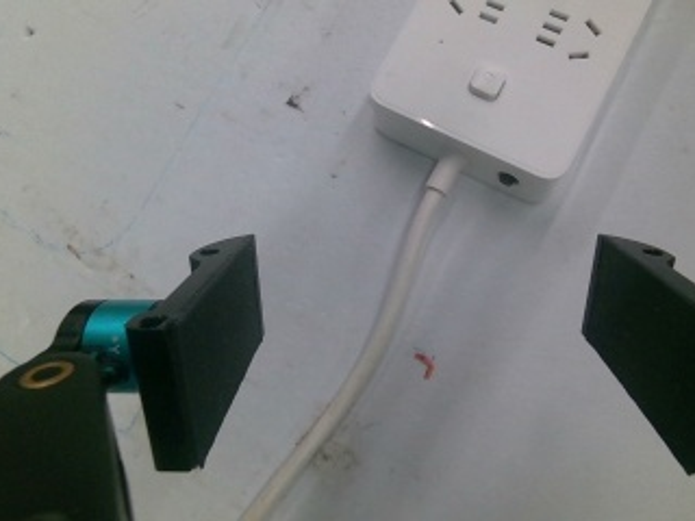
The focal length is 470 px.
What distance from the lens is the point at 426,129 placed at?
187mm

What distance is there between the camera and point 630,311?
0.09 meters

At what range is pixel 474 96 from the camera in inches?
7.22

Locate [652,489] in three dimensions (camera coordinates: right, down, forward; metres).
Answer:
(0.118, 0.089, 0.172)

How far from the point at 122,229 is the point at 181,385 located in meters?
0.18

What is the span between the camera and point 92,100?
24.8 cm

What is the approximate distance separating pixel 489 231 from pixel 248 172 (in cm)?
11.4

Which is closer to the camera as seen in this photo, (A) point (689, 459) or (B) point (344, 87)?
(A) point (689, 459)

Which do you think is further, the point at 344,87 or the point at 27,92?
the point at 27,92

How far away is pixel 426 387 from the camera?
19.4 centimetres

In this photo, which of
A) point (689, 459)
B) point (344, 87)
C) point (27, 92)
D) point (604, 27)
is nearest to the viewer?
point (689, 459)

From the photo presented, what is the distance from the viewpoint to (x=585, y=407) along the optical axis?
0.18 metres

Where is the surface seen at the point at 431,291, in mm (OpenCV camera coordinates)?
(36, 14, 201)

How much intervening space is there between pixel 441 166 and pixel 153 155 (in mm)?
140

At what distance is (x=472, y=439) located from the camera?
0.614ft

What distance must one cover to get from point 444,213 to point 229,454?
13.8 centimetres

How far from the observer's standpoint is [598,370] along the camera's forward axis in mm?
183
